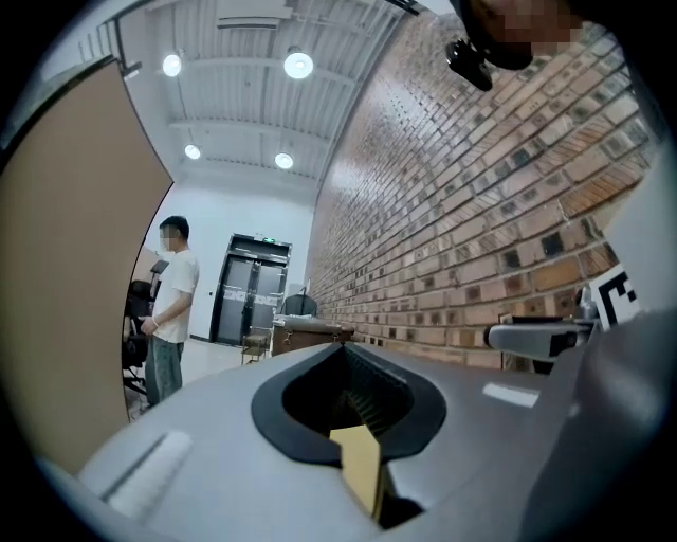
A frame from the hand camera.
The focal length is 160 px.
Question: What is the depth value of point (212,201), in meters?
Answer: Around 4.033 meters.

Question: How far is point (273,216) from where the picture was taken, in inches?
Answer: Close to 184.8 inches.

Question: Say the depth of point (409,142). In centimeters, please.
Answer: It's roughly 70.9 centimeters from the lens.

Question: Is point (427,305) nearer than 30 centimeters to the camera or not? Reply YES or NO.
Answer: NO

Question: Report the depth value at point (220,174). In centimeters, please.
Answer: The depth is 428.2 centimeters.

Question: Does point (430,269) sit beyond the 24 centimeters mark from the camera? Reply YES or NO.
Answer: YES

